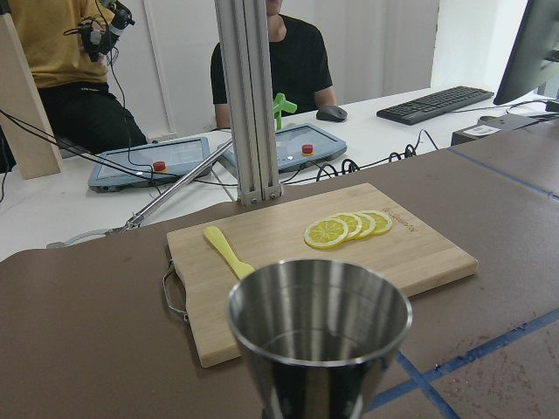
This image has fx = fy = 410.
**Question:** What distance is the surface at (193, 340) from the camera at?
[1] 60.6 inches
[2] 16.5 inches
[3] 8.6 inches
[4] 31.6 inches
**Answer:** 2

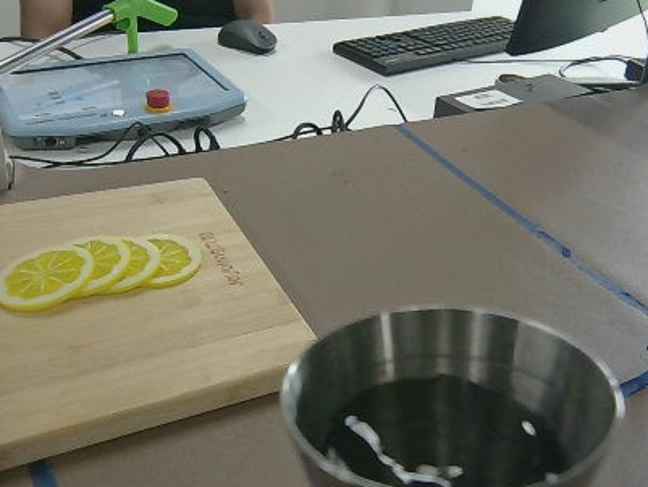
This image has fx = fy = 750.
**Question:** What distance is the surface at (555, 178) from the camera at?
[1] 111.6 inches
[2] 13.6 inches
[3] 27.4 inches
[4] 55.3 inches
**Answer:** 3

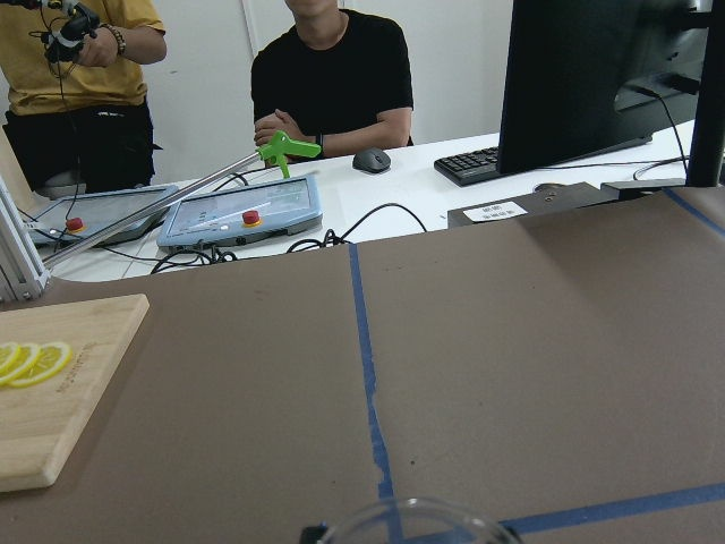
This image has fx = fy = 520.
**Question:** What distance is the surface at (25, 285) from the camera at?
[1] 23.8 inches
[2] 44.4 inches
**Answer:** 1

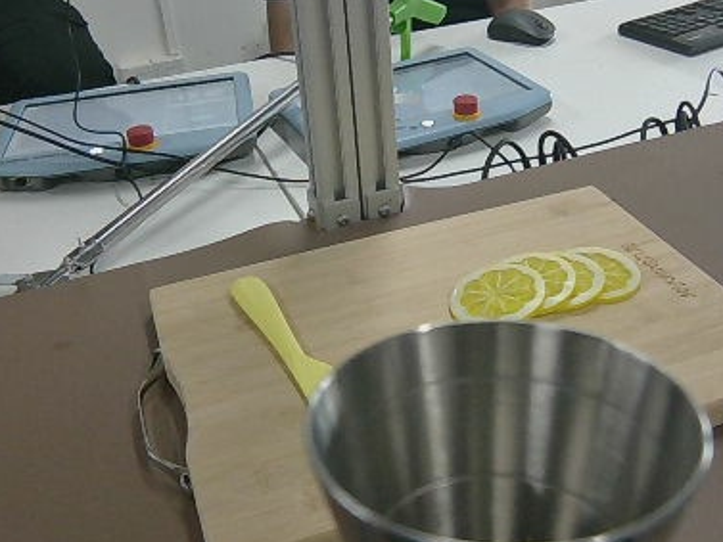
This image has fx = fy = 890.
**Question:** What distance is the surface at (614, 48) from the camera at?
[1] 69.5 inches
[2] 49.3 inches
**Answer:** 2

